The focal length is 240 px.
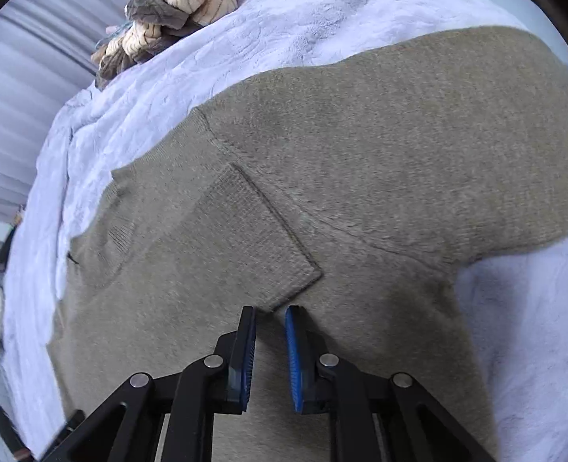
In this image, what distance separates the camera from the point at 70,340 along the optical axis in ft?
0.580

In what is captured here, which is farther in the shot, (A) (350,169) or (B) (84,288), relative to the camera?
(B) (84,288)

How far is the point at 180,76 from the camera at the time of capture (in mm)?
192

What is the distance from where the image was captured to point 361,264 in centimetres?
10.2

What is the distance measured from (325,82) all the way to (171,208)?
0.453ft

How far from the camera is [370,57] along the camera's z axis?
125 mm

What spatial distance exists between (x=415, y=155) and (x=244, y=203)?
9.4 centimetres

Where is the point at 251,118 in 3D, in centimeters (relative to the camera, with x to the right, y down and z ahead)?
(-2.1, -7.4, 14.7)

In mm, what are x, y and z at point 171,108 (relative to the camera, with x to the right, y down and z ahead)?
(-102, -117, 189)

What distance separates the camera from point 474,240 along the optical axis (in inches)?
3.24

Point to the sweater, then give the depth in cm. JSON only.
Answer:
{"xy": [354, 140], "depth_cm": 11.7}

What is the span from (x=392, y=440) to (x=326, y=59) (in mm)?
207

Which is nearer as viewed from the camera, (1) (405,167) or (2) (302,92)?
(1) (405,167)

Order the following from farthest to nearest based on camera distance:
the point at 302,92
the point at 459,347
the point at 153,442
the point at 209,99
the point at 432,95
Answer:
the point at 209,99 > the point at 302,92 > the point at 432,95 > the point at 459,347 > the point at 153,442

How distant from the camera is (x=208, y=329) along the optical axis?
0.130m

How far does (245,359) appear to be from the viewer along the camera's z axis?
0.075 m

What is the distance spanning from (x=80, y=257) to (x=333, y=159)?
0.852 ft

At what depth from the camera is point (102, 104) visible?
1.109ft
